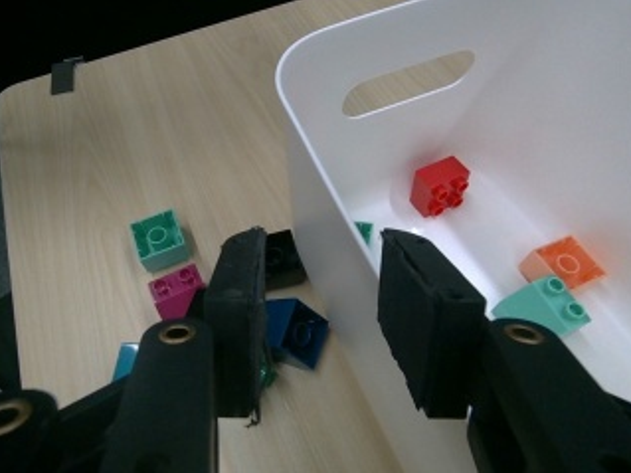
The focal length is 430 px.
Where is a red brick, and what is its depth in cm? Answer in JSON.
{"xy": [440, 183], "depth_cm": 28.5}
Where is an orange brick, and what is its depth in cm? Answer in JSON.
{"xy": [560, 262], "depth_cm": 26.3}
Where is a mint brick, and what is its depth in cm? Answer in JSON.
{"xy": [548, 301], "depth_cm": 23.8}
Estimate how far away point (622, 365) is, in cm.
24.9
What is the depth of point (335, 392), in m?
0.255
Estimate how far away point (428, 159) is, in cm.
30.9
